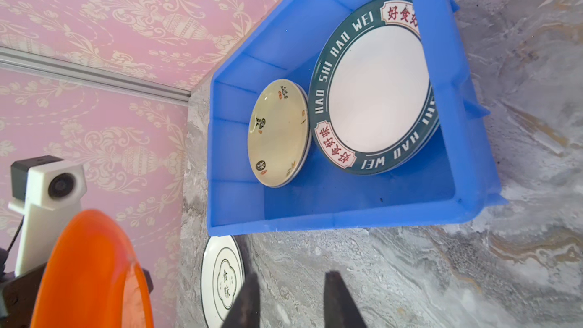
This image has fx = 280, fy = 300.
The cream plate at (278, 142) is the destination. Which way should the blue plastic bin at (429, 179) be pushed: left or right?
Left.
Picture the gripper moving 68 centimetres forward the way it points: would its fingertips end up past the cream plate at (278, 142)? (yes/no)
Yes.
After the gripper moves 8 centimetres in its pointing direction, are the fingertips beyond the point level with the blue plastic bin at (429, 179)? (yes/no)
No.
